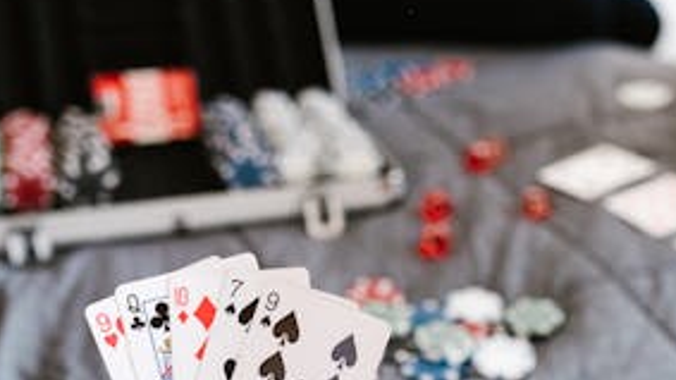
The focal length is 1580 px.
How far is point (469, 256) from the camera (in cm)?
96.9
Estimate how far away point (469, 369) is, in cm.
86.3
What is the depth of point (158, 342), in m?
0.671
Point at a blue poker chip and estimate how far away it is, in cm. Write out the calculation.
Position in the image: (431, 371)
Endpoints: (395, 359), (466, 378)
Size in the image = √((466 − 395)² + (378 − 359)²) = 73 px
Actual size ≈ 4.0 cm
Depth = focal length × actual size / size in the image = 1580 × 4.0 / 73 = 86.6 cm
